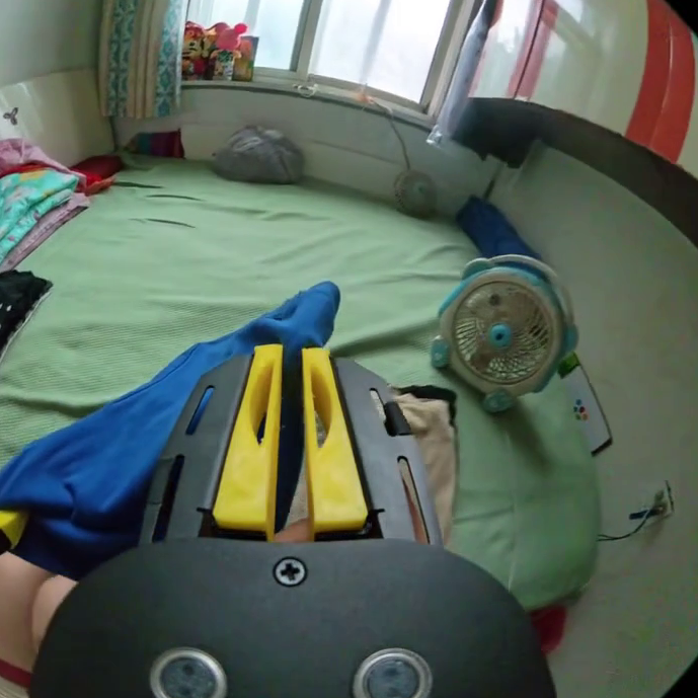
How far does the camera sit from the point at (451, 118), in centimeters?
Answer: Its depth is about 91.1 cm.
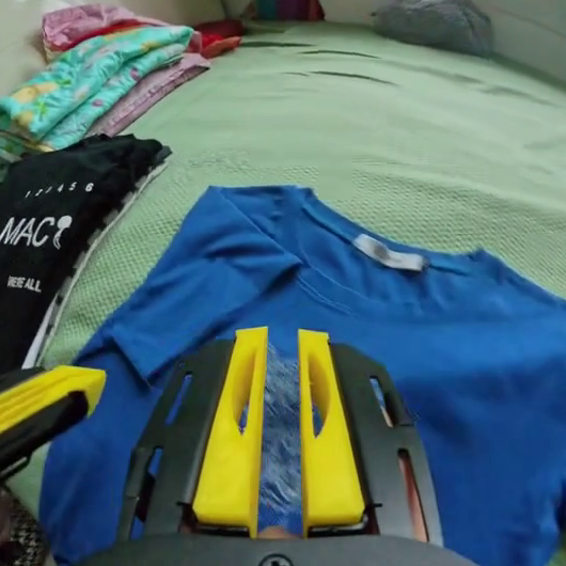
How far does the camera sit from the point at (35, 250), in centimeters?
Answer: Its depth is about 27.1 cm.
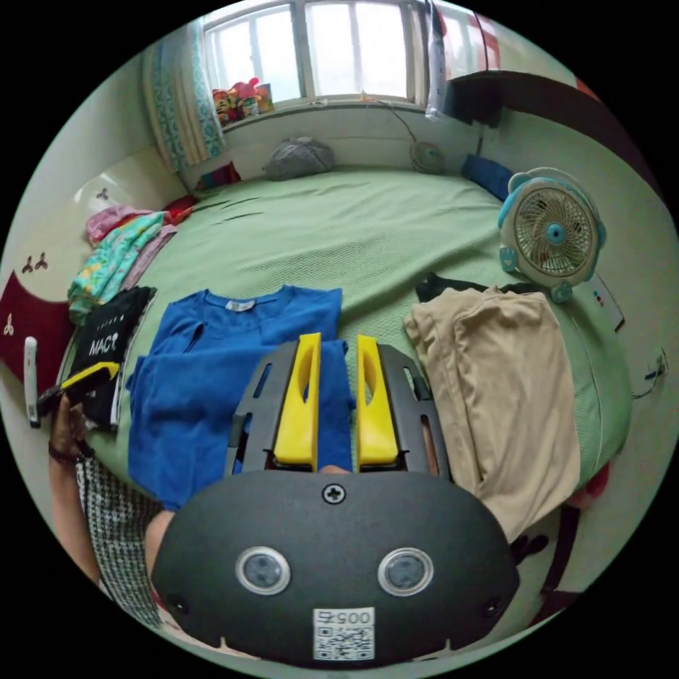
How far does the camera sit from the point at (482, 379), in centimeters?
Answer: Its depth is about 18.7 cm.
